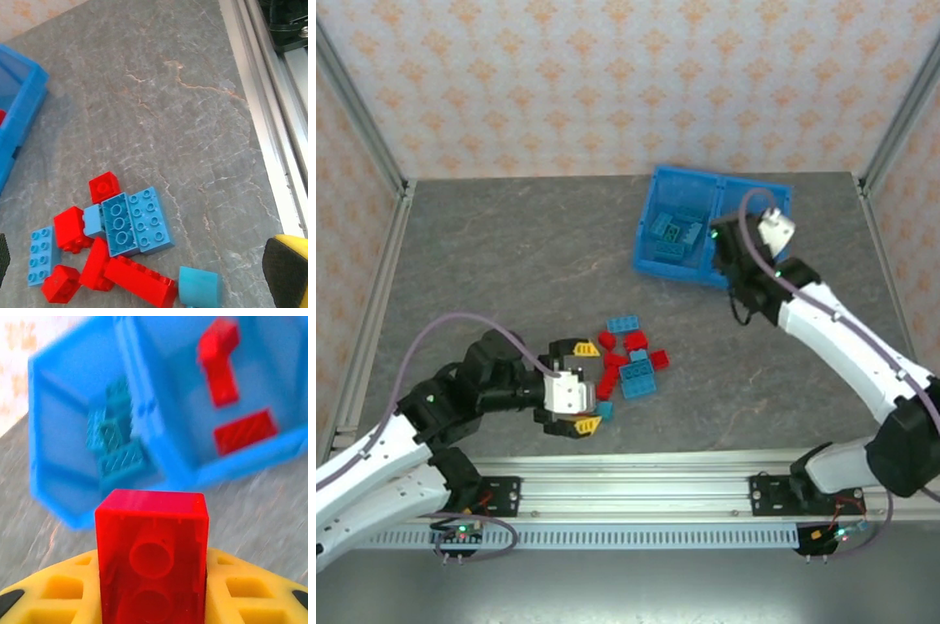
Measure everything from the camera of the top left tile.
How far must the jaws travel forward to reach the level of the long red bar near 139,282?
Approximately 3.6 in.

